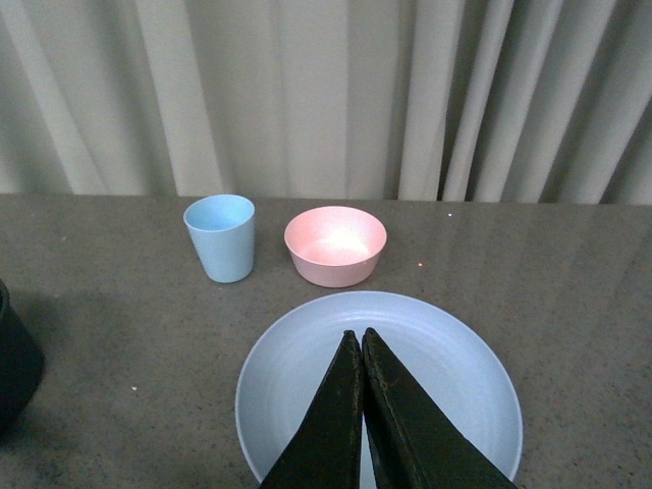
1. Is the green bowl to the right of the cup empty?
The bowl is pink, not green, and it looks empty.
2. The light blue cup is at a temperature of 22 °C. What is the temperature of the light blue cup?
22 °C
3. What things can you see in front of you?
I can see a plate, a cup, a bowl, part of a black object, a curtain and my gripper.
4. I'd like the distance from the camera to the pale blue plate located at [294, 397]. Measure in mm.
343 millimeters
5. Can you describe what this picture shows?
My dark gripper is over a pale plate on a grey-brown surface, with a light blue cup and a pink bowl behind it, part of a black object at the left, and a light curtain at the back.
